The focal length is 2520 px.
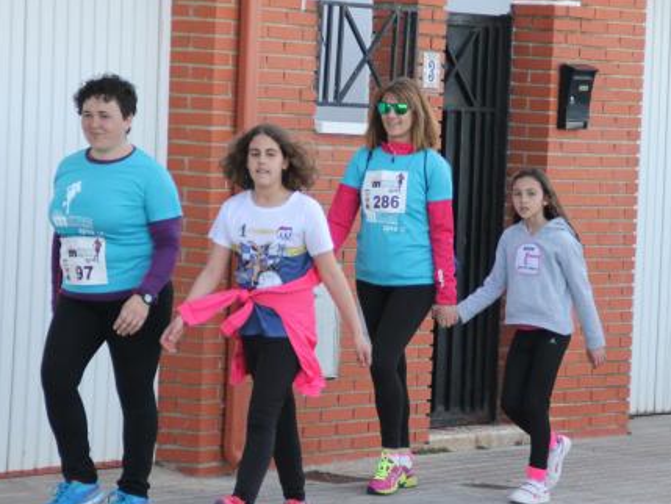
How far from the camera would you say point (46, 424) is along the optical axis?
39.1 feet

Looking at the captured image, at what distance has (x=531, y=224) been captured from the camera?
12061 millimetres

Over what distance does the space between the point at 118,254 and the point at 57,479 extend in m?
1.98

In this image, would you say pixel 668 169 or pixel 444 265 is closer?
pixel 444 265

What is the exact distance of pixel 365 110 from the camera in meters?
13.3

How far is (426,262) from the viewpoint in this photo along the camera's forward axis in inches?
462

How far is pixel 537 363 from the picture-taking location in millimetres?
11926

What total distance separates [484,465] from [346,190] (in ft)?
7.11

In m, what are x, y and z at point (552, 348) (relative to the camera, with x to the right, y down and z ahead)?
(1.03, 0.45, 11.91)

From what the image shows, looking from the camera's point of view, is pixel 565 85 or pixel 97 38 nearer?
pixel 97 38

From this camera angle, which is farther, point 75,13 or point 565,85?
point 565,85

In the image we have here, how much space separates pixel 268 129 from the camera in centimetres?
1021

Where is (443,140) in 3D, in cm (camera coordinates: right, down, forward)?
(60, -63, 1409)

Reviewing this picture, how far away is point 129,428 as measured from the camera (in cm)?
1055

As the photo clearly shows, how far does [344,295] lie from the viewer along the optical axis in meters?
10.2

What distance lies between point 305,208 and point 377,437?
3394 mm

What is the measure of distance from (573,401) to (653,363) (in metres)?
1.42

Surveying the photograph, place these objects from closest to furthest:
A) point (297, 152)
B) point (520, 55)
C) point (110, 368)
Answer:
point (297, 152) < point (110, 368) < point (520, 55)

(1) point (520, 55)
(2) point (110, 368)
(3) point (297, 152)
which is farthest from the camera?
(1) point (520, 55)

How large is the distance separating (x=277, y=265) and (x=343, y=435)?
10.1ft

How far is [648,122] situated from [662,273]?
97 cm

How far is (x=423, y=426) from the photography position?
44.7 ft

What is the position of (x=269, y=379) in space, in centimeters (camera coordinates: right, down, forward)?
(-26, 51, 1012)
